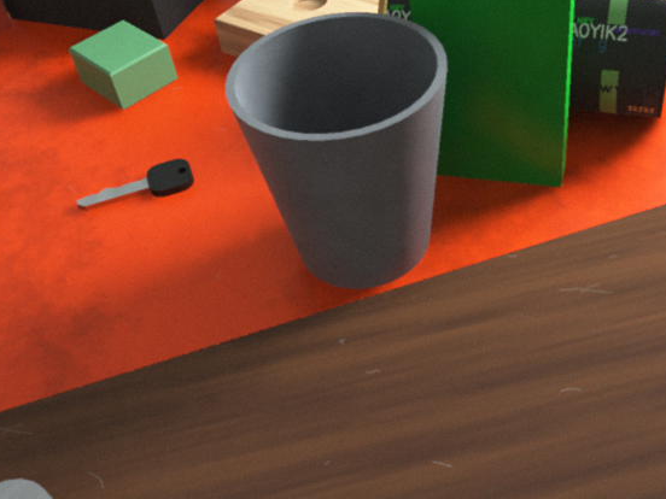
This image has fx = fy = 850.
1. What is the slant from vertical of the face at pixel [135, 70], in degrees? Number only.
1
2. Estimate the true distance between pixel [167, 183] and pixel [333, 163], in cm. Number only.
12.7
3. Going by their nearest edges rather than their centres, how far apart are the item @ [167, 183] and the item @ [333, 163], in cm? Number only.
5.8
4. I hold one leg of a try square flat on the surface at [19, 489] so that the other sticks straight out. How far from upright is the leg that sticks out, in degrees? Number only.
0
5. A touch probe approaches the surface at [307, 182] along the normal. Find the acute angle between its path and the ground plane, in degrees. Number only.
8
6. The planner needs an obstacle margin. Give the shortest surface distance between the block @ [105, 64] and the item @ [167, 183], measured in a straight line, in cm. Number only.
5.3
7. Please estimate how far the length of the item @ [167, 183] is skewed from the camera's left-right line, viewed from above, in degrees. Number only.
17
